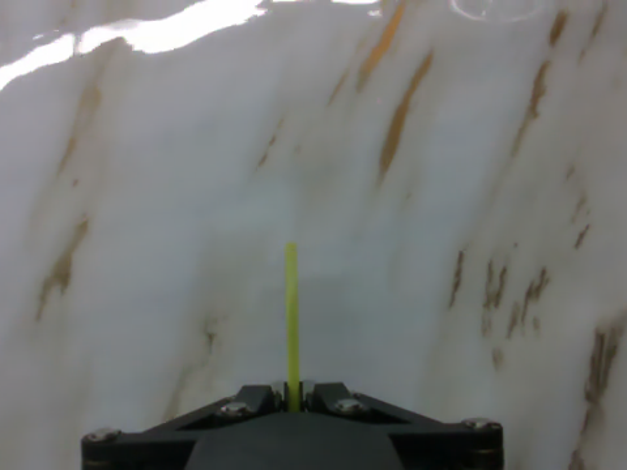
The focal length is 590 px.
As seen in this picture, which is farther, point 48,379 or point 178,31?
point 178,31

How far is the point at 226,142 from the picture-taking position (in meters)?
0.302

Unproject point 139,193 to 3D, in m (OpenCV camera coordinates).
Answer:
(-0.089, -0.021, 0.300)

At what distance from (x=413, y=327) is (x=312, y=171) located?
9.2 centimetres

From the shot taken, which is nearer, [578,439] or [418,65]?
[578,439]

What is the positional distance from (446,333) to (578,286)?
0.222 ft

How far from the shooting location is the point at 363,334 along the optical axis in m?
0.289

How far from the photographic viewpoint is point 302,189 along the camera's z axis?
298 millimetres

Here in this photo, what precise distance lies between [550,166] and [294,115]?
131 millimetres

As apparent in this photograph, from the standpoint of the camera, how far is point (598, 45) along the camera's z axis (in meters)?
0.305

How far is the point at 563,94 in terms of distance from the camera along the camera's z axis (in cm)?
30.2

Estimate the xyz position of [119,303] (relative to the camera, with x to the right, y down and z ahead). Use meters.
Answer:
(-0.097, 0.034, 0.293)

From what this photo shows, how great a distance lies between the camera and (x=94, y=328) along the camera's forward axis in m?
0.292

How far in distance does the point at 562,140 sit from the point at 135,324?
9.14 inches

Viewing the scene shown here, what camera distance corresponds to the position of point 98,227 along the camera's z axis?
0.298 metres

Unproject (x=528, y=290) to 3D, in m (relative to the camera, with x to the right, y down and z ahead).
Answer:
(0.104, 0.027, 0.290)

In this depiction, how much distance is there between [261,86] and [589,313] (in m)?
0.197

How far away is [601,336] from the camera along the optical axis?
0.286m

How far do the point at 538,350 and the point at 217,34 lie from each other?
227 millimetres

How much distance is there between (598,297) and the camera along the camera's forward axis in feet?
0.946

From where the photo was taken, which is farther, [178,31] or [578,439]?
[178,31]
